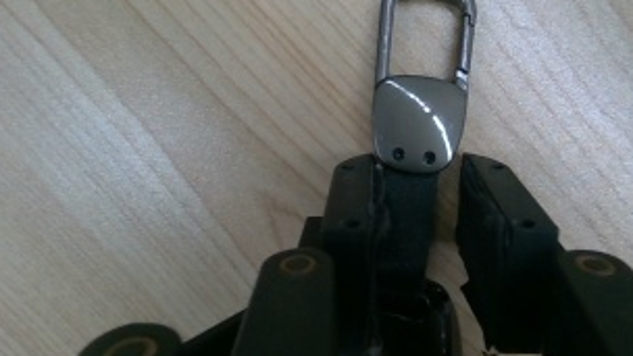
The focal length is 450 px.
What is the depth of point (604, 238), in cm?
11.1
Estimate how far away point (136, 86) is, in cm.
10.8
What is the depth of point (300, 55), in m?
0.11
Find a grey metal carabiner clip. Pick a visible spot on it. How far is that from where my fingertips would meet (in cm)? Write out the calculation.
Where the fingertips would meet: pixel (416, 192), depth ≈ 11.2 cm
Grey metal carabiner clip: pixel (419, 105), depth ≈ 9.9 cm
Ahead = object depth - fingertip depth = 9.9 - 11.2 = -1.3 cm
Right of the fingertips ≈ 0.0 cm
Down from the fingertips ≈ -2.0 cm
Distance = sqrt(ahead^2 + right^2 + down^2) = sqrt((-1.3)^2 + 0.0^2 + (-2.0)^2) = 2.4 cm
